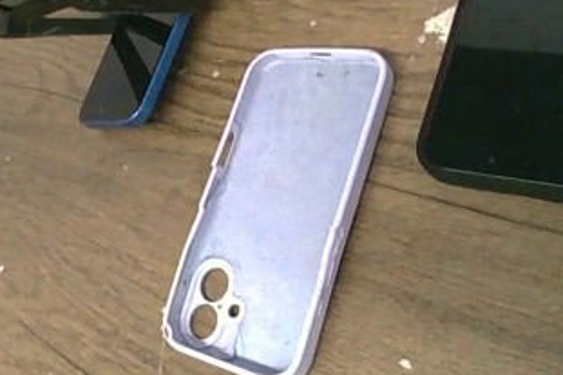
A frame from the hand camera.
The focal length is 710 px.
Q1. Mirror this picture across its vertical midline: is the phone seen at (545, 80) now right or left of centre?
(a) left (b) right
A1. (a)

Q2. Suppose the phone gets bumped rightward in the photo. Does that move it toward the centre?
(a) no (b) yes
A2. (a)

